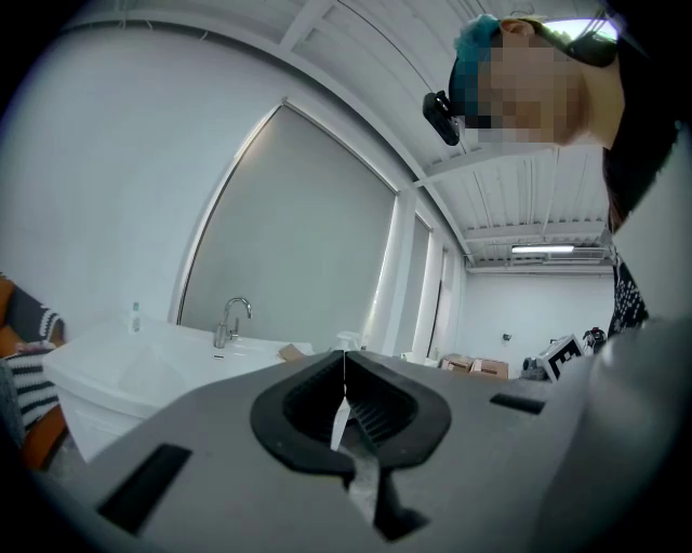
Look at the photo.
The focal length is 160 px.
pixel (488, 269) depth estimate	2.8 metres
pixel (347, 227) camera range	1.3 metres
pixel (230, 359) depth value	0.5 metres
